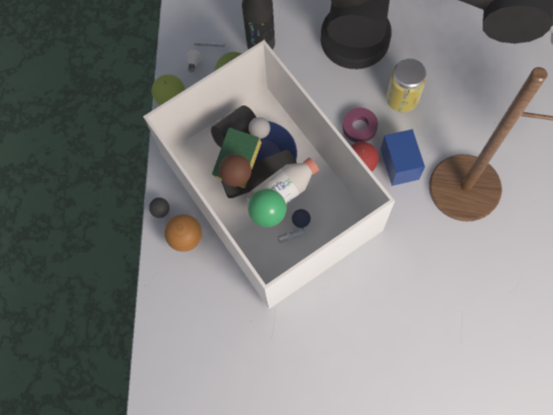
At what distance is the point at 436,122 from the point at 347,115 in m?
0.175

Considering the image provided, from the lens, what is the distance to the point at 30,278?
6.481 feet

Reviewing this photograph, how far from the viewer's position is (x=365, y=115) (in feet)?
4.479

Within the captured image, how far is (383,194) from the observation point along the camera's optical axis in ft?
3.818

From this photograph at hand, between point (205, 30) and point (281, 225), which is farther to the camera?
point (205, 30)

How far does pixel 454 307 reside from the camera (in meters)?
1.258

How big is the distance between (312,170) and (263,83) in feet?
0.815

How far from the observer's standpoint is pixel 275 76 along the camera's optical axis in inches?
51.65

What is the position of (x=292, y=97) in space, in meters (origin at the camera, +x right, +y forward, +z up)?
(0.030, 1.293, 0.205)

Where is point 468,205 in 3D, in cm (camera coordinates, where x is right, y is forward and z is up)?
(35.7, 130.4, 0.3)

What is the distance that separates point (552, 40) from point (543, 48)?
5.90 inches

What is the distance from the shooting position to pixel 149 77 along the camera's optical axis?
85.68 inches

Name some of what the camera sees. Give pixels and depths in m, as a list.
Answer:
- box (402, 157): 1.282 m
- ball (259, 127): 1.264 m

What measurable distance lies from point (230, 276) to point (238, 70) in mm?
384

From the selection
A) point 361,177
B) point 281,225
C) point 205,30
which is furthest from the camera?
point 205,30

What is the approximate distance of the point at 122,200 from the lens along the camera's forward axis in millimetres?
2045

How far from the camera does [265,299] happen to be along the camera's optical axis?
1214 millimetres
